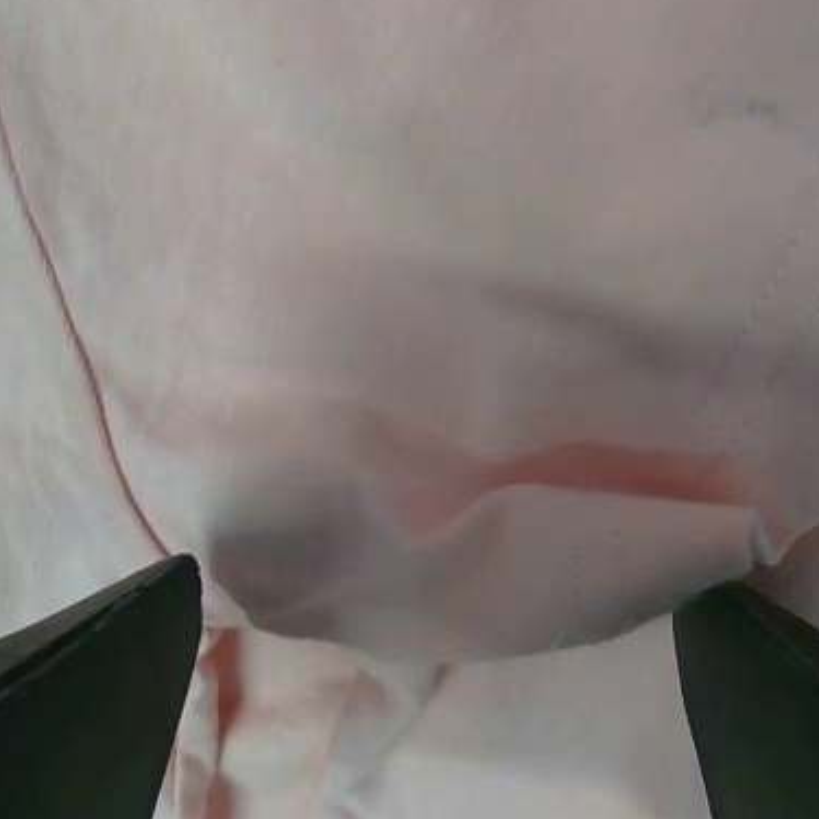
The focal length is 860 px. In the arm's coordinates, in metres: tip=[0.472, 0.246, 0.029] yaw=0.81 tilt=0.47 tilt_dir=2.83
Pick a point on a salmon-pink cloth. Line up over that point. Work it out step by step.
Salmon-pink cloth: at (501, 300)
Spot straight below the gripper: (431, 576)
Offset right in the image ≈ 0.011 m
Offset up in the image ≈ 0.048 m
Image right, in the arm's axes = (cos(yaw), sin(yaw)) = (cos(0.81), sin(0.81)) = (0.689, 0.724)
Image up, in the arm's axes = (-sin(yaw), cos(yaw)) = (-0.724, 0.689)
Move = offset right × image right + offset up × image up = 0.011 × (0.689, 0.724) + 0.048 × (-0.724, 0.689) = (-0.027, 0.041) m
Goal = tip + move = (0.472, 0.246) + (-0.027, 0.041) = (0.445, 0.287) m
Length of the move = √((-0.027)² + 0.041²) = 0.049 m
Lined up already (within 0.02 m)? 0.049 ≥ 0.02, so no
